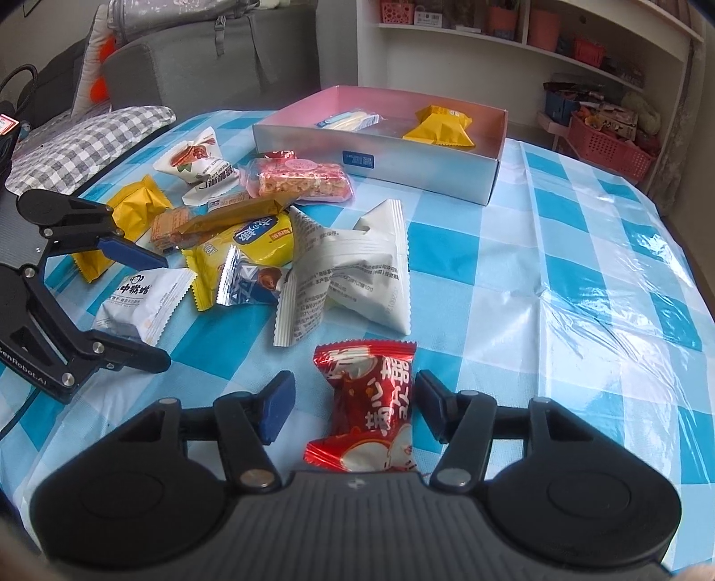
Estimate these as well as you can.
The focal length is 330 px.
So how far away from us is the open pink box seen at (380, 152) in this picture? Give it in centimetres. A rough figure will do.

about 27 cm

Please determine how far apart point (521, 390) and the pink wrapped cake seen at (300, 179) are. Give it in centimetres. A rough figure will do.

about 21 cm

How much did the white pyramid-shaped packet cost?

I can't tell its price from the photo.

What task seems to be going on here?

Robot grippers seem to be picking up snack packets from the table, perhaps to put them in the open box.

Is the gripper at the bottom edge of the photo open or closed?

Partly open, around a packet

Where along the depth axis is the white pyramid-shaped packet seen at (358, 268), counting from the camera? Give it in centimetres. A rough figure will do.

about 16 cm

